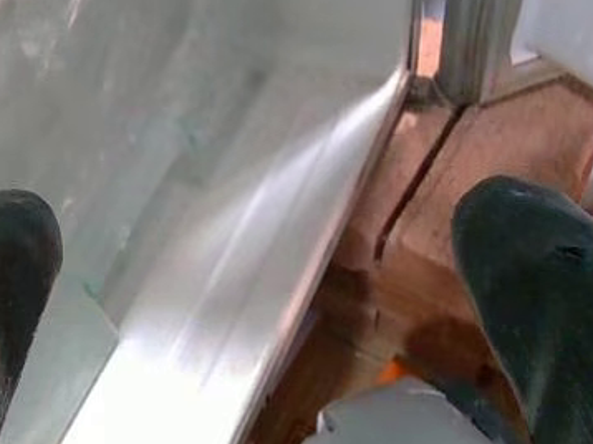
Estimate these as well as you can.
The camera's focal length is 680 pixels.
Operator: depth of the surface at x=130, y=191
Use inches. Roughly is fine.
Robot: 13 in
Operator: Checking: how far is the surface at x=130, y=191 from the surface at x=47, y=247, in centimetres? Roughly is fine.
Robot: 25 cm
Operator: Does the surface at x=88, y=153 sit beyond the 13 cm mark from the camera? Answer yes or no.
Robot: Yes
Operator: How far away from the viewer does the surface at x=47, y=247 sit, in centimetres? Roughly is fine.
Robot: 9 cm
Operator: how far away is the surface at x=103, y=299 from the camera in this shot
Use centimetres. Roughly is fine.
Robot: 35 cm
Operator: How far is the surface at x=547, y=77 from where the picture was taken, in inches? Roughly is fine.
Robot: 18 in
